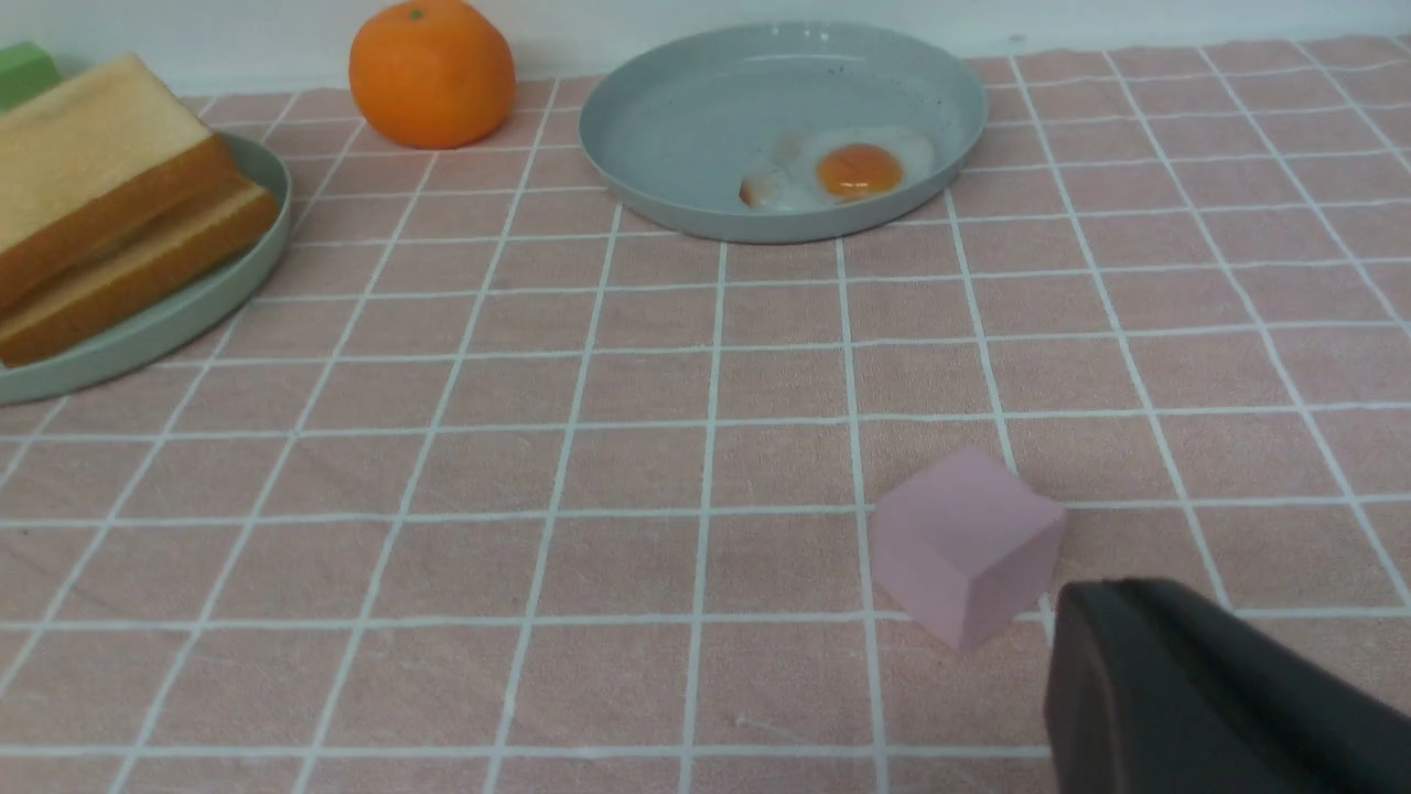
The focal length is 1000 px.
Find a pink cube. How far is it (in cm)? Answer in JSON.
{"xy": [967, 530], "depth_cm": 24.5}
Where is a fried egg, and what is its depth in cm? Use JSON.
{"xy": [835, 167], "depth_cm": 43.2}
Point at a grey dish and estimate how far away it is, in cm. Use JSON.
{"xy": [746, 84], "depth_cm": 51.1}
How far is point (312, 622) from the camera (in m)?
0.286
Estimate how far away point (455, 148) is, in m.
0.492
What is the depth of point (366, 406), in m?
0.355
